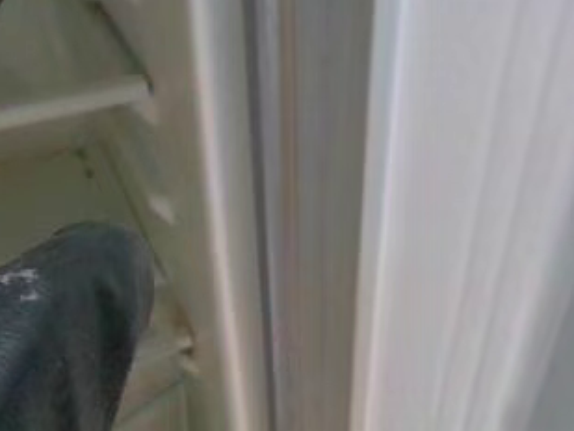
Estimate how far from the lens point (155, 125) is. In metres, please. 0.373 metres
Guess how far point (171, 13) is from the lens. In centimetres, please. 28.9 centimetres
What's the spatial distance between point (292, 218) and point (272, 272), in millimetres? 32 millimetres
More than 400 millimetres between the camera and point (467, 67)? no
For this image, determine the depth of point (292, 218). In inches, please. 10.8 inches
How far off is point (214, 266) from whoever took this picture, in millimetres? 353 millimetres
